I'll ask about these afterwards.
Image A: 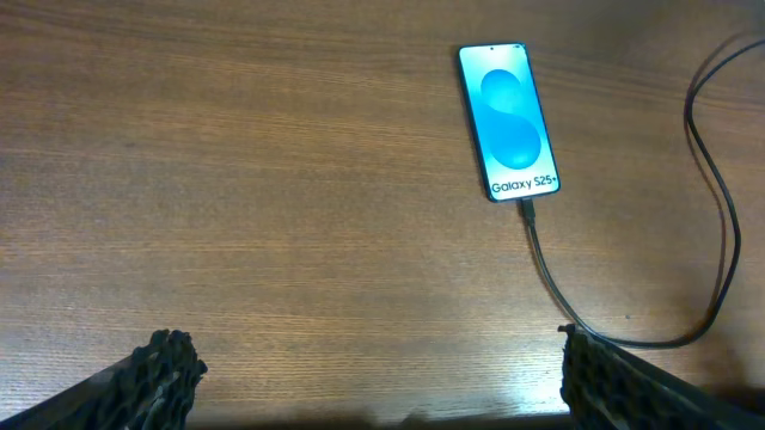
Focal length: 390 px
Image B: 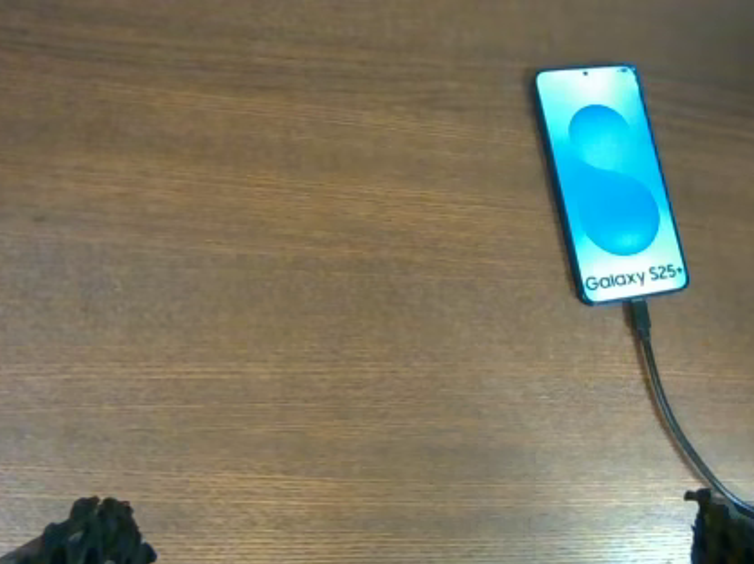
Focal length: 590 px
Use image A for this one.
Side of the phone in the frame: right.
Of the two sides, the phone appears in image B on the right.
